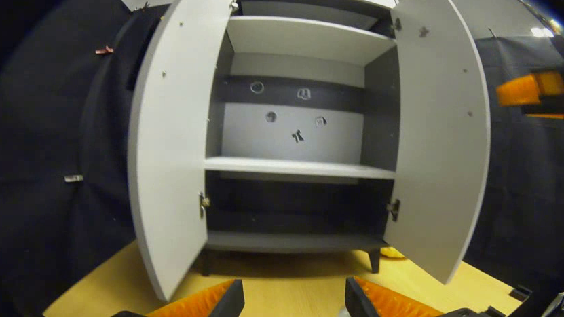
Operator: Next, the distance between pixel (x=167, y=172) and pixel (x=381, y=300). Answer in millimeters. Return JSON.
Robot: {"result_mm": 308}
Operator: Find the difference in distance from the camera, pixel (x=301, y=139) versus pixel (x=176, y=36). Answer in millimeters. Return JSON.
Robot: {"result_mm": 513}
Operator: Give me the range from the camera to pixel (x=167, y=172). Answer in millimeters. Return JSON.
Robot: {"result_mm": 287}
